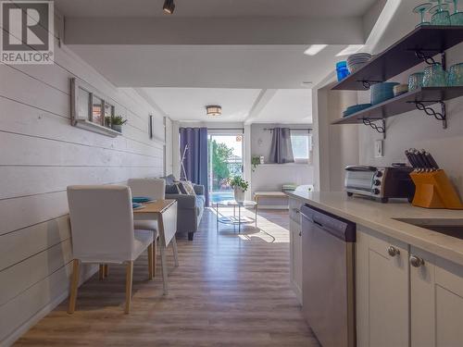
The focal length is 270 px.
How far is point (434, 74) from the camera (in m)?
1.259
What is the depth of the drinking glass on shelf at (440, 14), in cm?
127.3
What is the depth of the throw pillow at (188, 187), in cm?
519.9
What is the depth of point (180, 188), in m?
4.559
